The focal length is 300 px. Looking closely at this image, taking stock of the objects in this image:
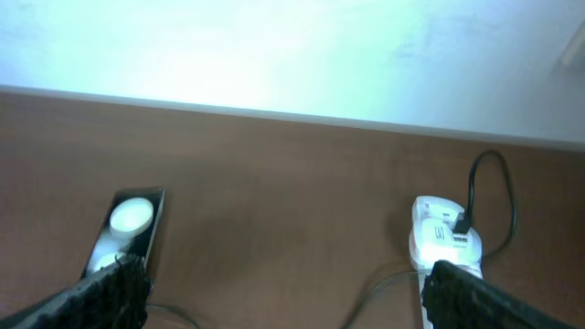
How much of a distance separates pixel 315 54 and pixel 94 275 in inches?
18.68

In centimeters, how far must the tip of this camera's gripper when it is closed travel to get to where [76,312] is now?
5.6

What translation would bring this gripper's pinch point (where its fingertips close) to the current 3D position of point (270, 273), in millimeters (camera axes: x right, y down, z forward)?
(-23, 97, 259)

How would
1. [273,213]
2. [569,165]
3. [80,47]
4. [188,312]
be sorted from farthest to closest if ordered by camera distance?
[80,47] > [569,165] > [273,213] > [188,312]

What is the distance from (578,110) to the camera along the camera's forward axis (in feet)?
1.568

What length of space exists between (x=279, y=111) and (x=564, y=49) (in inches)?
17.60

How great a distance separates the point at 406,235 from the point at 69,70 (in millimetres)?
695

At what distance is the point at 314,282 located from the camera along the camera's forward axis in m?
0.346

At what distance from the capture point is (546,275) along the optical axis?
352 mm

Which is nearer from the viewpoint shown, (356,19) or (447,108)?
(356,19)

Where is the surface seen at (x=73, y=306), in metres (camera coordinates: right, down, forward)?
(-0.047, 0.031, 0.064)

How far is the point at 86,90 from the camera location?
2.052 feet

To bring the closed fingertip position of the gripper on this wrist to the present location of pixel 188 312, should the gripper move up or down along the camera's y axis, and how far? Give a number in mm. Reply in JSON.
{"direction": "down", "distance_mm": 128}

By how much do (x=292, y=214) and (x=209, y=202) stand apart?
122mm

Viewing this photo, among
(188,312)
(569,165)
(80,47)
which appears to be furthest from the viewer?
(80,47)

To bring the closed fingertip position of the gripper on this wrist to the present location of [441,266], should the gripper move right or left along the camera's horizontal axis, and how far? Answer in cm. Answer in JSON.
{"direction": "right", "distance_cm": 4.5}

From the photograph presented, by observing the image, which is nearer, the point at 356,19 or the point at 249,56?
the point at 356,19

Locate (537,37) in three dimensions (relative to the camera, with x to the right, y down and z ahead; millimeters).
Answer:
(351, -178, 417)

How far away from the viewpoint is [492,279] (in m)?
0.348

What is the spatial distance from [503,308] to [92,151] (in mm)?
595

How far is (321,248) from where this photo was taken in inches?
14.90

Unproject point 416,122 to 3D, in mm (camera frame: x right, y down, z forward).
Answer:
(233, -75, 545)

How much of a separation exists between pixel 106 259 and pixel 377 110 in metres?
0.475

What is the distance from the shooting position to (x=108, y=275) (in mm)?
76

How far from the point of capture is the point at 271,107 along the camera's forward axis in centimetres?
57.7

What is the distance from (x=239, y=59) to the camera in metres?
0.521

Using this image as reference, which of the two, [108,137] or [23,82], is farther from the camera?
[23,82]
